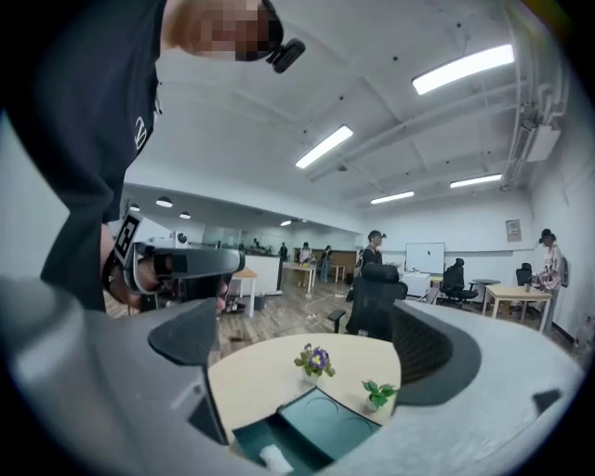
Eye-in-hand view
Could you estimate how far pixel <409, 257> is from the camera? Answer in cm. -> 381.5 centimetres
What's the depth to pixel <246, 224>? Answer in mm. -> 6450 millimetres
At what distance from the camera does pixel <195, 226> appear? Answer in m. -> 6.700 metres
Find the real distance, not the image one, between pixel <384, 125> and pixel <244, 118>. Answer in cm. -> 283.3 centimetres
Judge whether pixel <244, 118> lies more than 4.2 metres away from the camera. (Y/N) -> N
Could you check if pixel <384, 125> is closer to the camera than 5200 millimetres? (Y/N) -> Y
